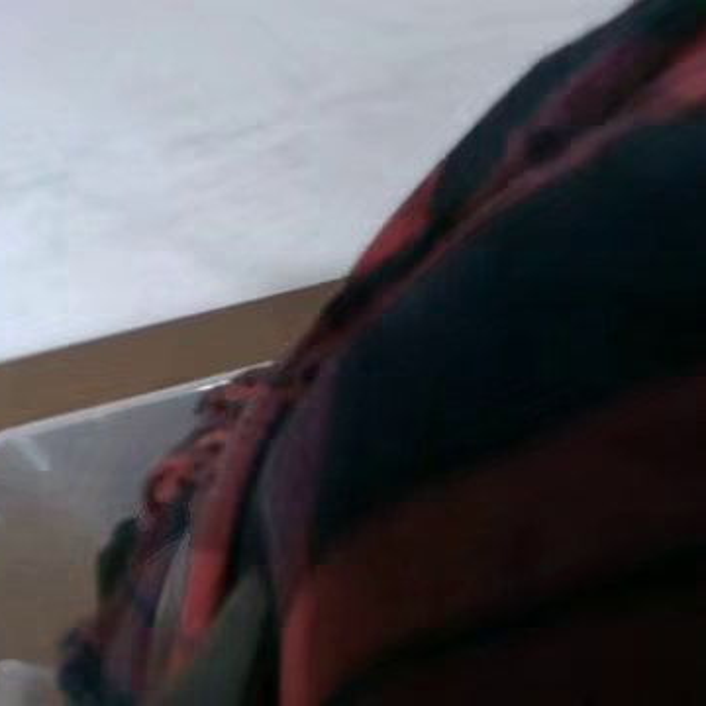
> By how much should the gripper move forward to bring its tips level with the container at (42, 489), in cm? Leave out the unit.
16.9
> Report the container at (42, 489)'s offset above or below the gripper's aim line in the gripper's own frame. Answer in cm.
11.6 down
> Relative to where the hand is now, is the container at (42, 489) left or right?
left
